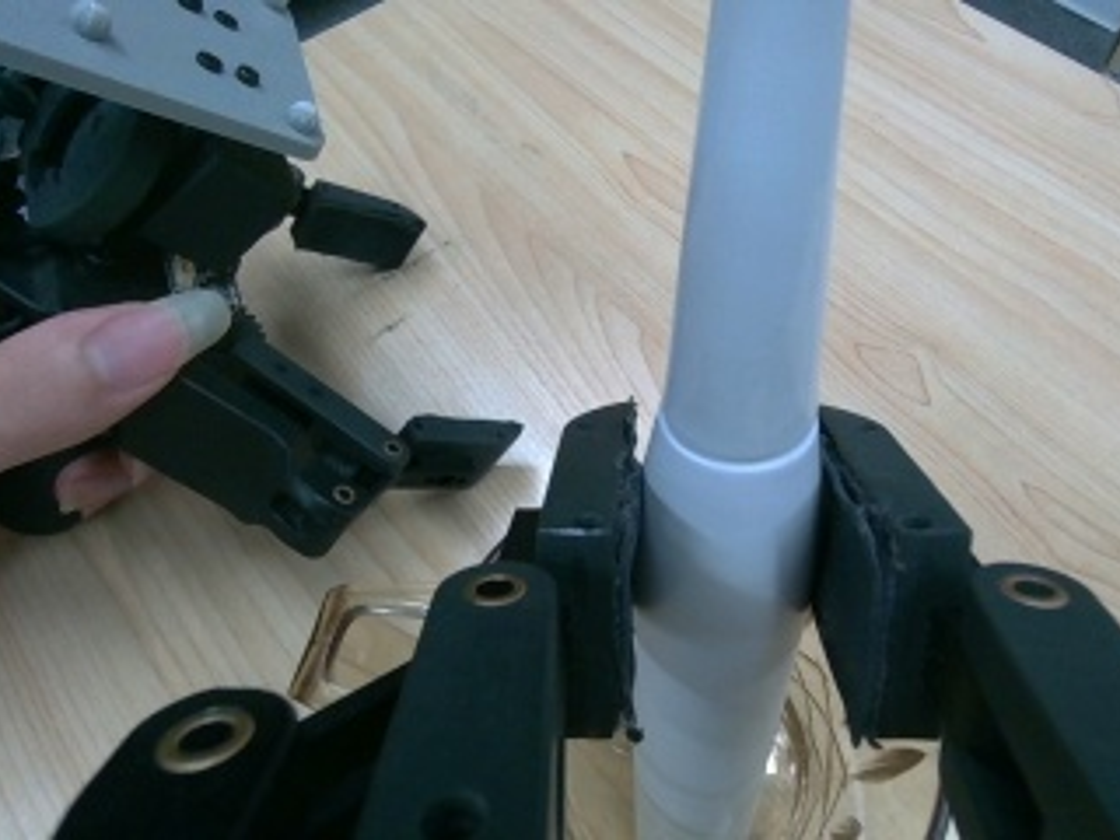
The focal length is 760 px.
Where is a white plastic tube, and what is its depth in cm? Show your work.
Pixel: (733, 446)
Edge pixels: (659, 413), (813, 425)
Span in the image = sqrt((813 - 659)^2 + (425 - 413)^2) = 154 px
Actual span ≈ 1.7 cm
Depth = focal length * actual span / span in the image = 760 * 1.7 / 154 = 8.4 cm
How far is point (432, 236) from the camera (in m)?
0.29
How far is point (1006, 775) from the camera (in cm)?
6.6
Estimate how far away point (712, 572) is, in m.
0.09
